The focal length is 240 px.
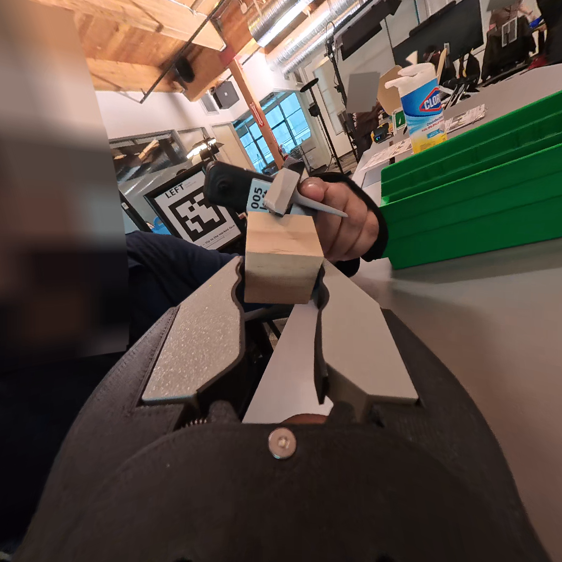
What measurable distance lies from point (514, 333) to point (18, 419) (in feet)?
1.595

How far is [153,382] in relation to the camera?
6.5 centimetres

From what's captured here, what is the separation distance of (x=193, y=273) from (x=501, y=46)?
18.941ft

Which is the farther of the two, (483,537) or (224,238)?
(224,238)

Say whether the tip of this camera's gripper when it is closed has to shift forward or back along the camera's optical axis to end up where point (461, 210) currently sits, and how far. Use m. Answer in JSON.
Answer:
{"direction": "forward", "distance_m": 0.107}

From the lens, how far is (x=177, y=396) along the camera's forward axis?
2.44 inches

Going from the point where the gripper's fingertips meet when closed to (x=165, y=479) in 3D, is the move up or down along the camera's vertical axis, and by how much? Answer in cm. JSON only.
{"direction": "down", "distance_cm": 5.2}

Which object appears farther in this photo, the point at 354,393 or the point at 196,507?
the point at 354,393

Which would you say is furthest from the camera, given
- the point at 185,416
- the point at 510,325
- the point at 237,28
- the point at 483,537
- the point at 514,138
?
the point at 237,28

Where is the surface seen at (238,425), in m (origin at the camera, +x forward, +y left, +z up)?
(0.053, 0.010, -0.032)

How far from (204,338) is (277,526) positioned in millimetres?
52

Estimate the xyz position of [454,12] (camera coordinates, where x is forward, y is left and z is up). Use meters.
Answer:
(4.315, -3.168, 4.920)

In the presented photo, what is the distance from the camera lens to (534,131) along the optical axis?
0.338 metres

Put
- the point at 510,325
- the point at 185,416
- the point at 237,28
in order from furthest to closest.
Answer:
the point at 237,28 > the point at 510,325 > the point at 185,416

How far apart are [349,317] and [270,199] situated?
3.37 inches

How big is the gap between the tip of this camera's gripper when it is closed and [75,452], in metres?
0.122

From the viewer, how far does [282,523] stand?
1.56 inches

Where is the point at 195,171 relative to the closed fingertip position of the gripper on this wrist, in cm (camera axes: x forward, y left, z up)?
(69.0, 30.6, 37.5)

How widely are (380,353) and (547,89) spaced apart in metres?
1.161

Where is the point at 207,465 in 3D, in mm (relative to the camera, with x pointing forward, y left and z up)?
(46, 14, -36)

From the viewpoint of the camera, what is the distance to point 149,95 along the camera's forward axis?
160.20 inches

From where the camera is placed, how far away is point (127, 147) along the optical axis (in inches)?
149.83

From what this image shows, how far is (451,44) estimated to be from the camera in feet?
14.286

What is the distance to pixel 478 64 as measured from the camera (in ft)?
11.989

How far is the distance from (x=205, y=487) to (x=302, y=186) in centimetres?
20.1

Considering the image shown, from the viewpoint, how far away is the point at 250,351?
0.630 meters

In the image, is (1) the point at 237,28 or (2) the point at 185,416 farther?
(1) the point at 237,28
